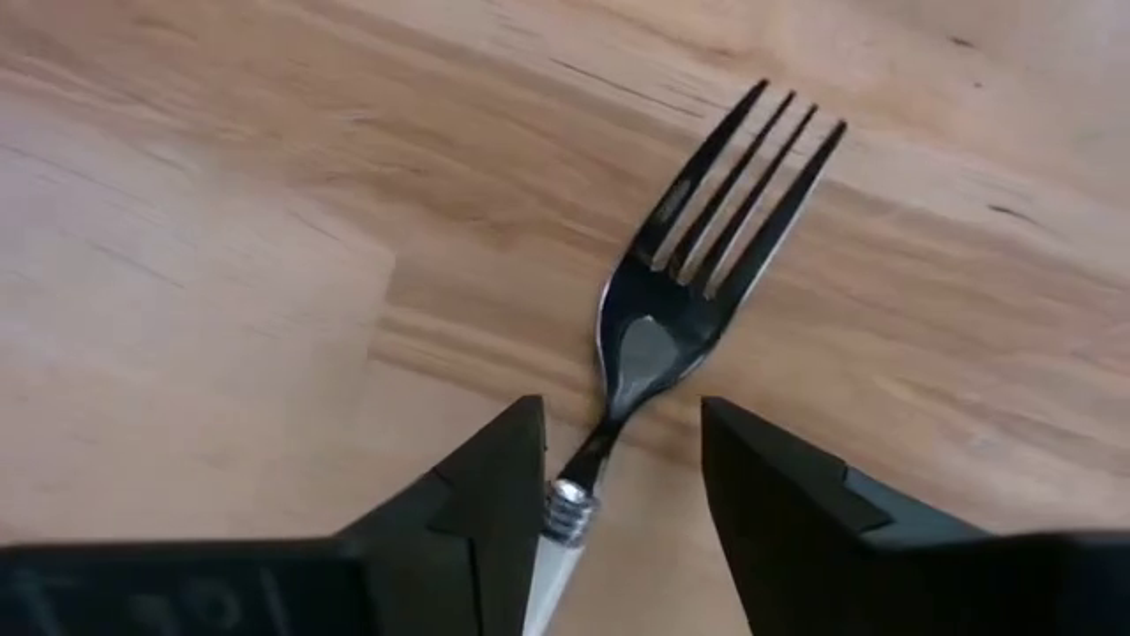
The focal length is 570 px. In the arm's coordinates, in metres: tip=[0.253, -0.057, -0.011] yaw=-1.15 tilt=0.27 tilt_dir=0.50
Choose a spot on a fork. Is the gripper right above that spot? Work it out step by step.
Fork: pixel (673, 297)
Going straight down, the gripper lands at: (628, 412)
Error right in the picture ≈ 0.008 m
Error up in the picture ≈ 0.023 m
Picture right, in the arm's axes = (cos(yaw), sin(yaw)) = (cos(-1.15), sin(-1.15)) = (0.408, -0.913)
Picture up, in the arm's axes = (-sin(yaw), cos(yaw)) = (0.913, 0.408)
Move = error right · picture right + error up · picture up = 0.008 · (0.408, -0.913) + 0.023 · (0.913, 0.408) = (0.024, 0.002) m
Goal = tip + move = (0.253, -0.057) + (0.024, 0.002) = (0.277, -0.055) m
Distance to move = √(0.024² + 0.002²) = 0.024 m
Lined up (within 0.02 m)? 0.024 ≥ 0.02, so no
